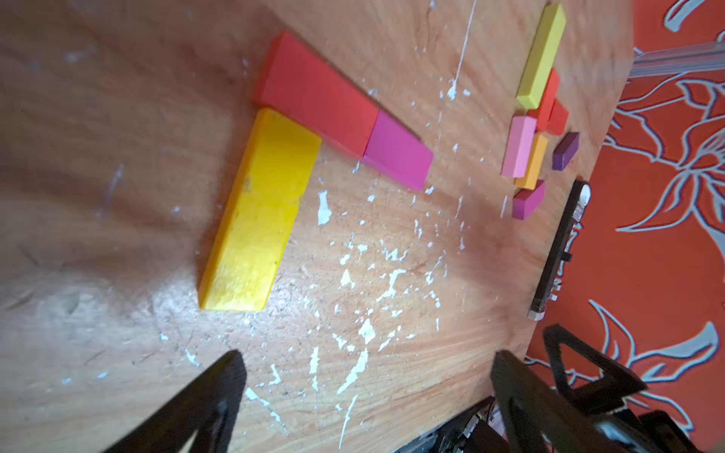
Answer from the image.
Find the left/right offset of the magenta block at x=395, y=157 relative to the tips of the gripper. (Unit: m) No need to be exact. Right: 0.02m.
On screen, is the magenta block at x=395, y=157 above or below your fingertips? Above.
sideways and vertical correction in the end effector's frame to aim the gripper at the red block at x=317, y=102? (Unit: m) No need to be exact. Left: 0.02m and up: 0.08m.
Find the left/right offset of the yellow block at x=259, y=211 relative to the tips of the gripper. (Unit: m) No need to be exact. Left: 0.05m.
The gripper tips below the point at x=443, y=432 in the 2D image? No.
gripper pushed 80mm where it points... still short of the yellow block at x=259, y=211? No.
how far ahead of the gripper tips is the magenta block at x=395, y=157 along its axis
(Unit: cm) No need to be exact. 10cm.
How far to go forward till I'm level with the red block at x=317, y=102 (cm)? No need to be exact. 7cm.
